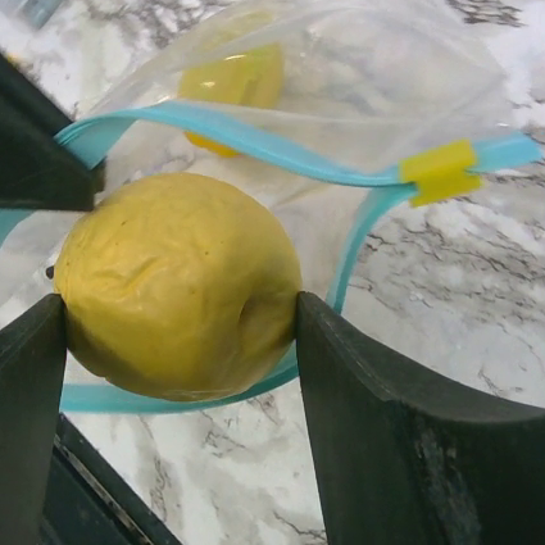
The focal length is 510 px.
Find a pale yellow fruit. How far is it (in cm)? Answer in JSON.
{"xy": [178, 281], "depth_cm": 12.1}
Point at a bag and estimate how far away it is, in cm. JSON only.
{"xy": [346, 96], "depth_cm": 32.3}
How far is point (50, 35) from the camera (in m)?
0.487
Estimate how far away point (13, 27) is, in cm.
52.0
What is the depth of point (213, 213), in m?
0.131
